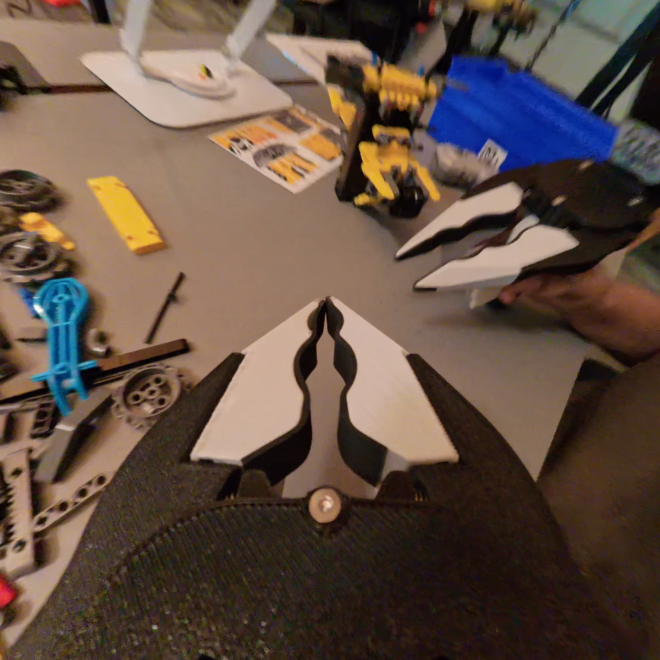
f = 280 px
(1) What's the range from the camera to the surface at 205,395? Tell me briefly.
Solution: Close to 3 inches.
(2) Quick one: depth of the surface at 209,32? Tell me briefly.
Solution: About 91 inches from the camera.
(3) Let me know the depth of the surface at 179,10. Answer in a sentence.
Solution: It's 93 inches away.
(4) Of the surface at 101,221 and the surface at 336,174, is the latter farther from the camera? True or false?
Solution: true
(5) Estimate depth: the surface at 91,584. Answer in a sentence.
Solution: The depth is 2 inches.
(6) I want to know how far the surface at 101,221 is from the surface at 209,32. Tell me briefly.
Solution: Looks like 129 inches.
